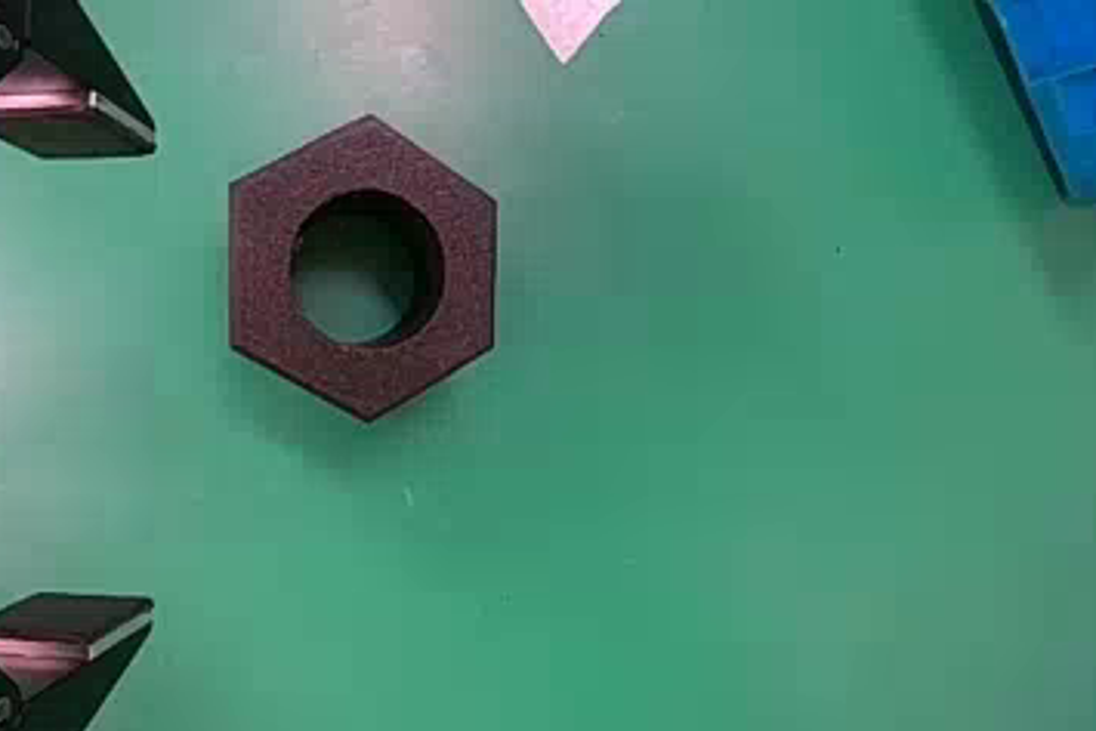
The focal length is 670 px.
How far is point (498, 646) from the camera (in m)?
0.296
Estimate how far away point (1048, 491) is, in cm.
38.1
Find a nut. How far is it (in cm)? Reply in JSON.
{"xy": [359, 168], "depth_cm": 21.1}
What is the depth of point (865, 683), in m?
0.356
